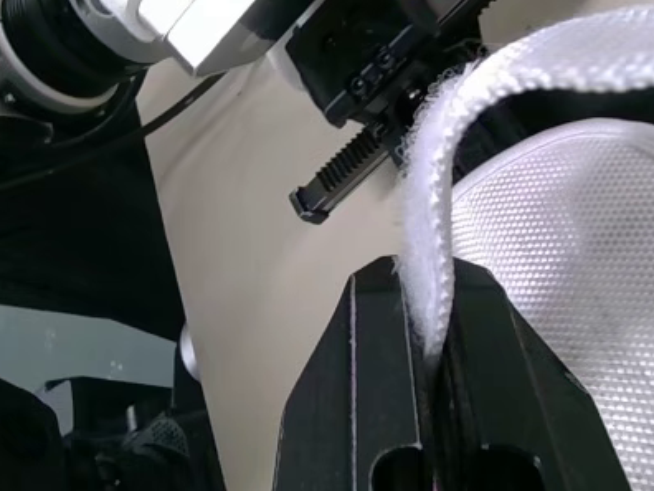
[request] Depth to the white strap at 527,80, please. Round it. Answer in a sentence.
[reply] The white strap at 527,80 sits 3 inches from the camera.
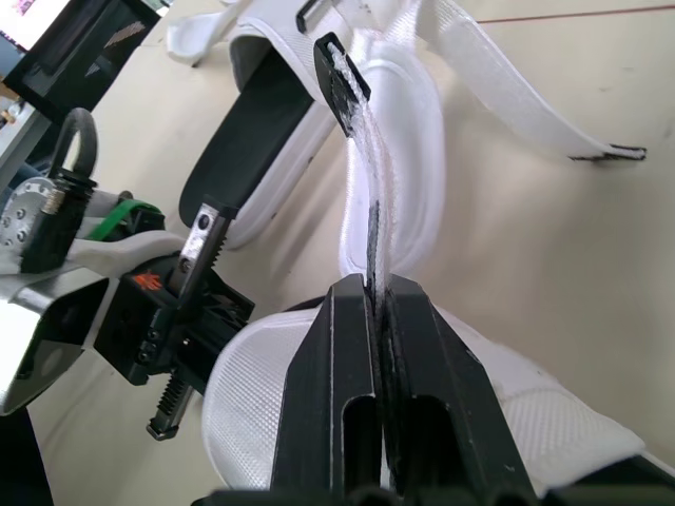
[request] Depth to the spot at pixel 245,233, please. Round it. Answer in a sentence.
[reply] The spot at pixel 245,233 sits 10 inches from the camera.
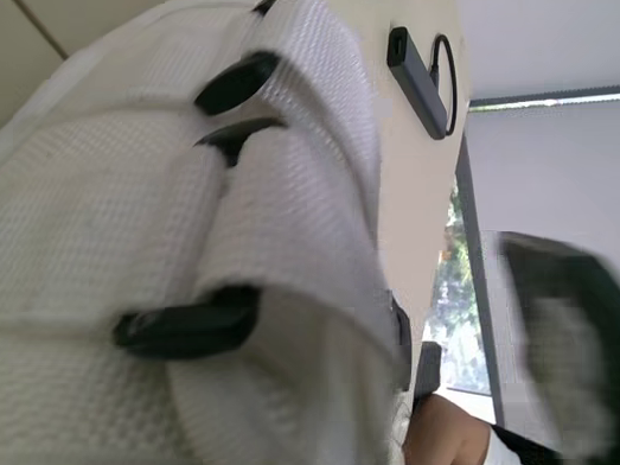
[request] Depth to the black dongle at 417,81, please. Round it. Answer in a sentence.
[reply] The black dongle at 417,81 sits 13 inches from the camera.
